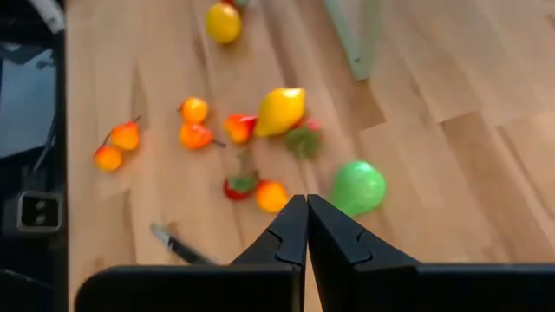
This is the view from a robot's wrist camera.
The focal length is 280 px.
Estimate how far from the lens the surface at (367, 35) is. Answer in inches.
I'd estimate 12.6 inches.

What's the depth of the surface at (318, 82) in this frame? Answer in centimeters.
About 31.9 centimeters.

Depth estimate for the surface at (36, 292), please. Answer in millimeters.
Maybe 361 millimeters.

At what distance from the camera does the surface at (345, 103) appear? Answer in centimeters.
Estimated at 30.4 centimeters.

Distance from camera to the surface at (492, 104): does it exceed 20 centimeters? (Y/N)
Y

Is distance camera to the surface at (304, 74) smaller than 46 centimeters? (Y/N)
Y

